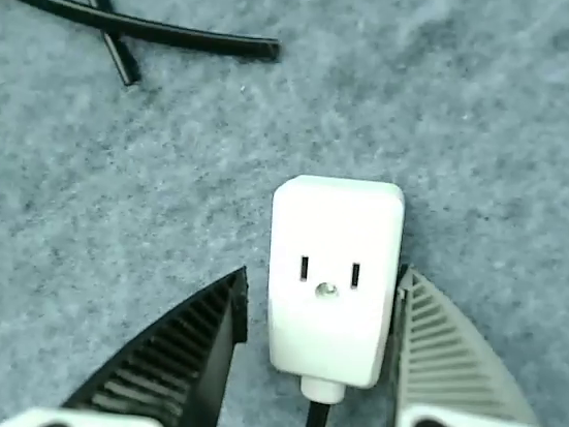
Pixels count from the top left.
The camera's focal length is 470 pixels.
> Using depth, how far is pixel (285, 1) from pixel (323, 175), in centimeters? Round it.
4 cm
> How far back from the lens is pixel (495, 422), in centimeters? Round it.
8 cm
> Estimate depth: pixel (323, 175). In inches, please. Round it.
5 in
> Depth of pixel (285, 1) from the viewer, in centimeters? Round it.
12 cm
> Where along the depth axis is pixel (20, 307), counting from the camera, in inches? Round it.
6 in
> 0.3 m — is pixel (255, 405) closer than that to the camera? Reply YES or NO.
YES
